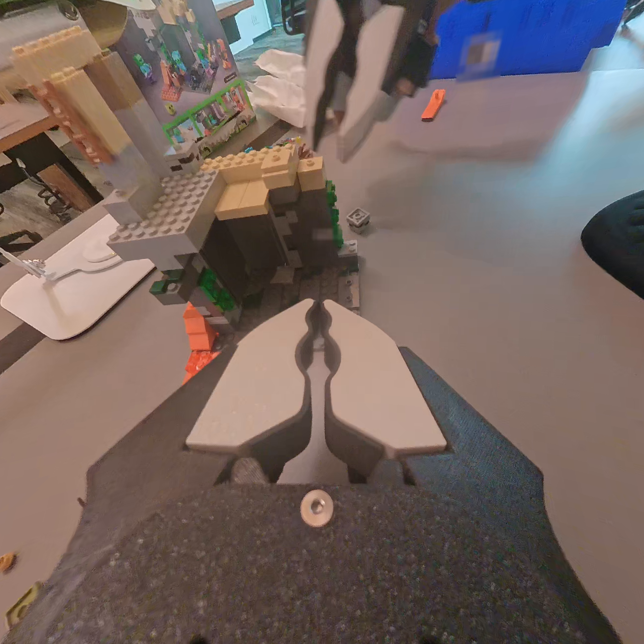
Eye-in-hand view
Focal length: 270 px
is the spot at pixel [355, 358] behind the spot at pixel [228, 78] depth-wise No
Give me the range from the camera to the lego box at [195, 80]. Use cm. Approx. 39.4 centimetres
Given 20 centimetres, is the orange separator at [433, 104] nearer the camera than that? No
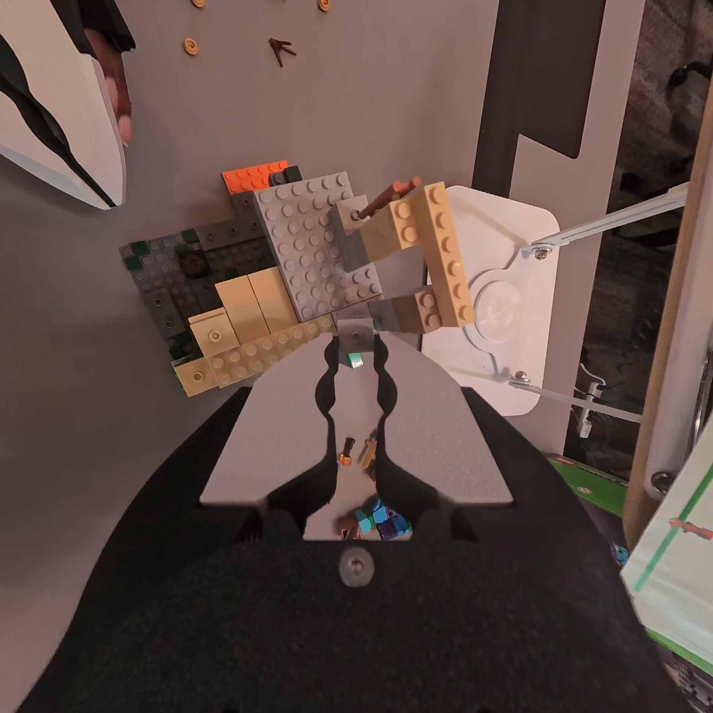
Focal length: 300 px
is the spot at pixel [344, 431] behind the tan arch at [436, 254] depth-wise Yes
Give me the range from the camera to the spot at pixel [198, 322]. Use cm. Approx. 13.3 centimetres
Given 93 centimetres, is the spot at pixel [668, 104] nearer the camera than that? No
